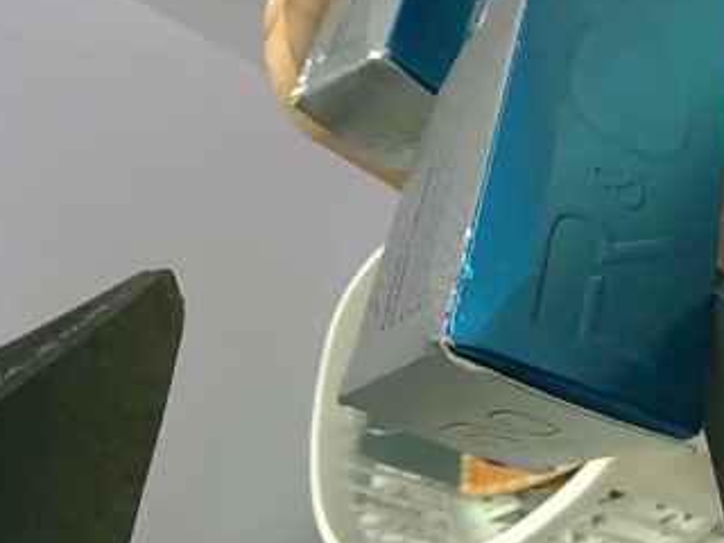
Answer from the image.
To bring the tool in line with the blue-silver carton located at (582, 78), nudge it right.
To be level with the blue-silver carton located at (582, 78), the gripper must still advance 0.8 in.
